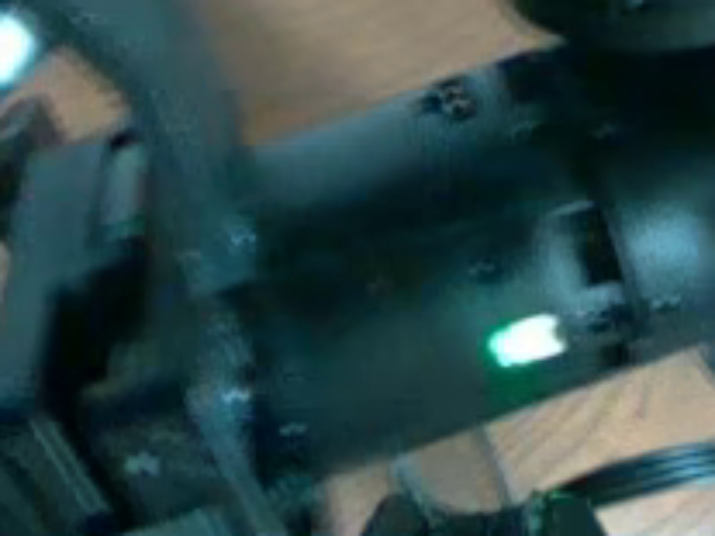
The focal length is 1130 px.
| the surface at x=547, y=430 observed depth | 621 mm |
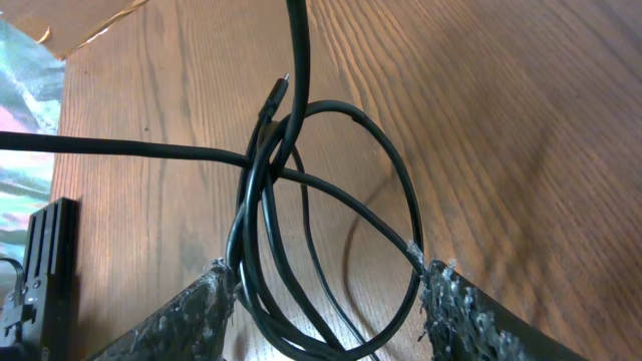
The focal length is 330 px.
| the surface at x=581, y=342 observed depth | 198 mm |
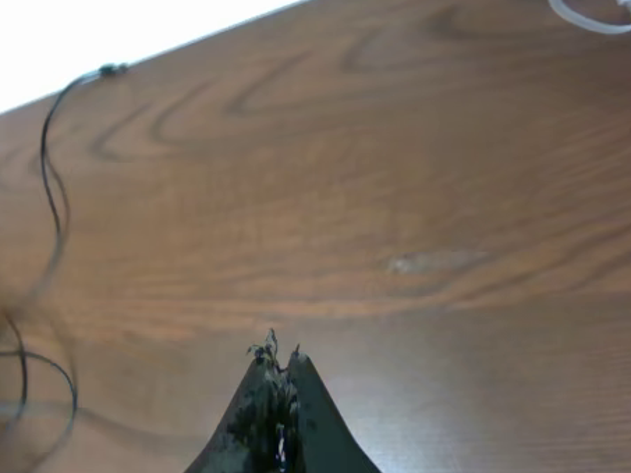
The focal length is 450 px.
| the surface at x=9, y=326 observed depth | 552 mm |
